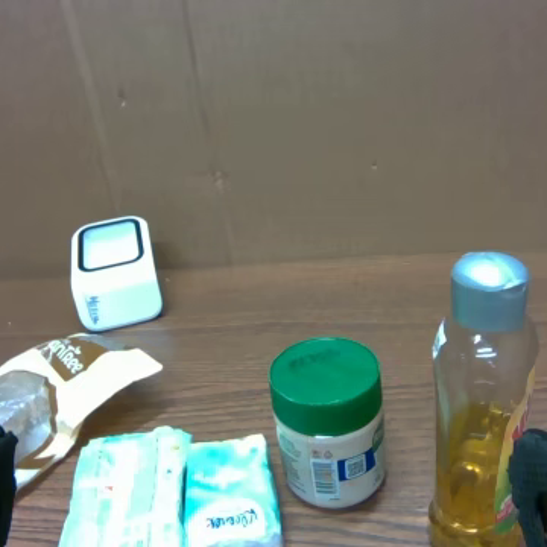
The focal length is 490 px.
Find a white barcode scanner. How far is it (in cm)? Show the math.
Location: (116, 289)
Edge pixels: (71, 281), (153, 265)
Span in the image = √((153 − 71)² + (281 − 265)²) = 84 px
Actual span ≈ 8.7 cm
Distance = focal length × actual span / span in the image = 490 × 8.7 / 84 = 50.8 cm
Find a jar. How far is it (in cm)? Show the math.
Location: (325, 373)
Edge pixels: (322, 338), (334, 507)
Span in the image = √((334 − 322)² + (507 − 338)²) = 169 px
Actual span ≈ 9.8 cm
Distance = focal length × actual span / span in the image = 490 × 9.8 / 169 = 28.4 cm
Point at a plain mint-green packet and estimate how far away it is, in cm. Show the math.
Location: (230, 491)
Edge pixels: (186, 490), (274, 490)
Span in the image = 274 − 186 = 88 px
Actual span ≈ 5.2 cm
Distance = focal length × actual span / span in the image = 490 × 5.2 / 88 = 29.0 cm
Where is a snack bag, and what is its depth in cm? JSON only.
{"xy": [41, 394], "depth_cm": 36.7}
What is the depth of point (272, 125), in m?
0.572
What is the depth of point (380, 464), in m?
0.286
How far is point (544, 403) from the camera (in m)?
0.350
